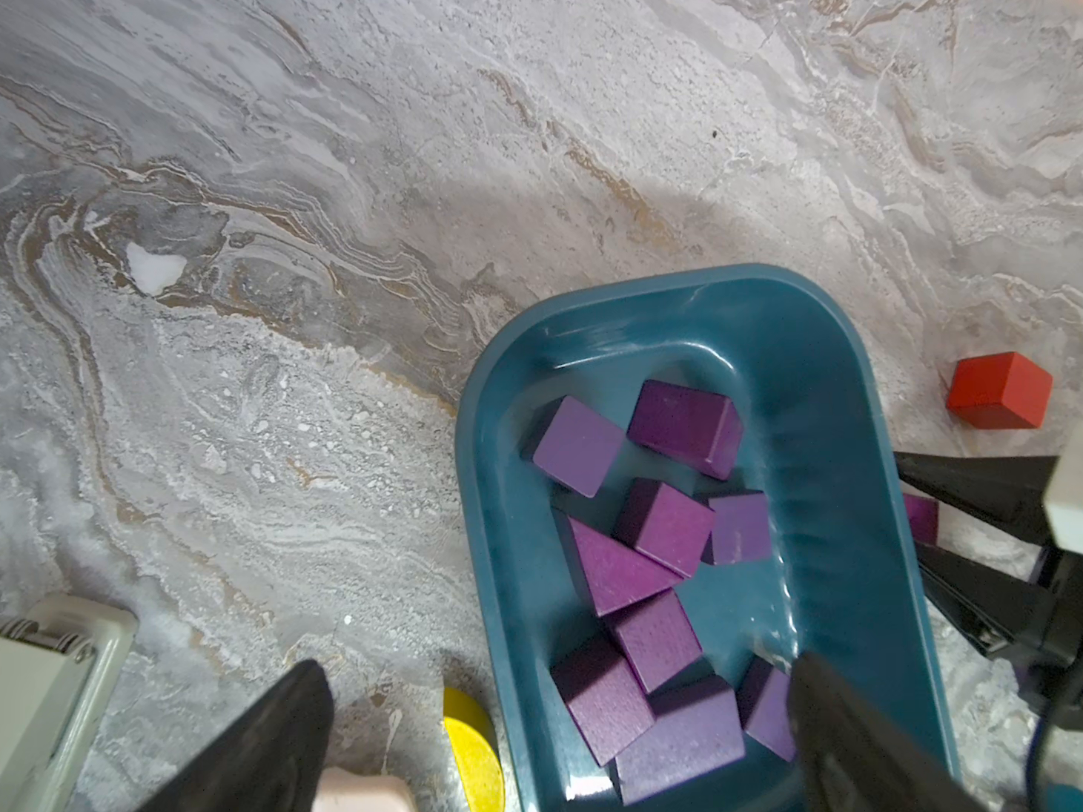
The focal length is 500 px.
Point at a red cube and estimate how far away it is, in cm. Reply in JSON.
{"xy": [1000, 402], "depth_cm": 25.6}
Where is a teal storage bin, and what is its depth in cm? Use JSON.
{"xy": [476, 481], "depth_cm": 16.0}
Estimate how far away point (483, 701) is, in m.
0.215
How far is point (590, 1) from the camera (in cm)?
25.2
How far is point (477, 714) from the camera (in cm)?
20.5
